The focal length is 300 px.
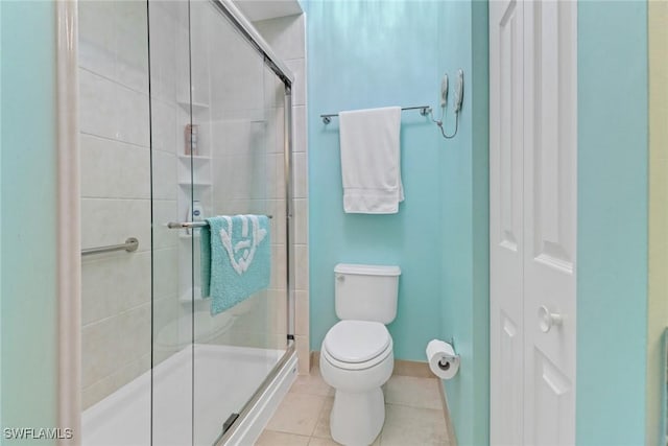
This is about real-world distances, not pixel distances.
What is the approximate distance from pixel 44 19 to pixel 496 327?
3.94 ft

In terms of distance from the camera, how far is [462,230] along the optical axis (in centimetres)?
112

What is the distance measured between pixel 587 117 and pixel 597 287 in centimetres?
25

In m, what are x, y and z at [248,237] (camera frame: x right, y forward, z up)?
(-0.41, 1.45, -0.07)

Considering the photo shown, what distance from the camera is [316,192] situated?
2002 millimetres

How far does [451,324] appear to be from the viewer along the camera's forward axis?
1.35 m

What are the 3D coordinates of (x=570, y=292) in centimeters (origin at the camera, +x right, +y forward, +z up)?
(40, 50, -12)

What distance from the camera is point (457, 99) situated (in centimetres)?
113

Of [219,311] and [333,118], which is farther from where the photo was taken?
[333,118]

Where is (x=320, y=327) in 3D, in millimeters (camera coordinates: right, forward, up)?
(-87, 1996, -698)

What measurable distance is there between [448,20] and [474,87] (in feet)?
2.15

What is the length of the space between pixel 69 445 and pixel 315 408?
4.34 ft

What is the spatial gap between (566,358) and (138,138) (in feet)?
5.89

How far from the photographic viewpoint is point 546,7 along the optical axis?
58 cm

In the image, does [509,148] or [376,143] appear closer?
[509,148]

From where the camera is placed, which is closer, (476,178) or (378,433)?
(476,178)

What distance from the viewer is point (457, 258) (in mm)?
1217

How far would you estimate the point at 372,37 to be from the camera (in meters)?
1.91

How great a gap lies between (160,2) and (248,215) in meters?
1.08

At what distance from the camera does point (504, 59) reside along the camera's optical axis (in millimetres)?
828

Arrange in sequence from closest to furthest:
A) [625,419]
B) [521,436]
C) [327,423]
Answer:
[625,419], [521,436], [327,423]

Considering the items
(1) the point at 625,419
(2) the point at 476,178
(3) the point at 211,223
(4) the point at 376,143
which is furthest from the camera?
(4) the point at 376,143

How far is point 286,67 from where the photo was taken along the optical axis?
188 cm
